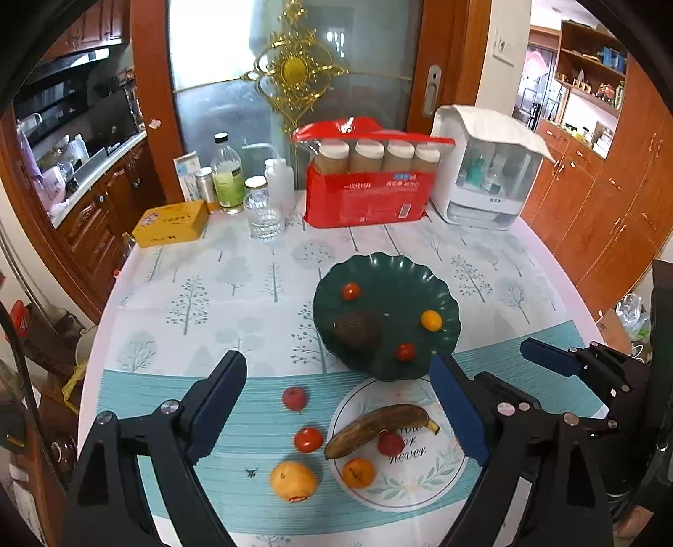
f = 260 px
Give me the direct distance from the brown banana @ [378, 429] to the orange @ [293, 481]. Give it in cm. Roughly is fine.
12

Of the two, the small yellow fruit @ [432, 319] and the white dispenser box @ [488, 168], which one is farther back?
white dispenser box

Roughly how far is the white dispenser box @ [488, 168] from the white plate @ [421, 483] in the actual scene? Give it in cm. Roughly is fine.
64

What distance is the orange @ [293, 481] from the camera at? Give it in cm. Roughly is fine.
22

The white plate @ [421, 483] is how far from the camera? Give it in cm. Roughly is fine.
25

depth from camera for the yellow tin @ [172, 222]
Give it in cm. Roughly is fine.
50

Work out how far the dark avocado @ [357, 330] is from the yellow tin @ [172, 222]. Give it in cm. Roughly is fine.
48

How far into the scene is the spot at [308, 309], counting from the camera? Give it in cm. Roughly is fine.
43

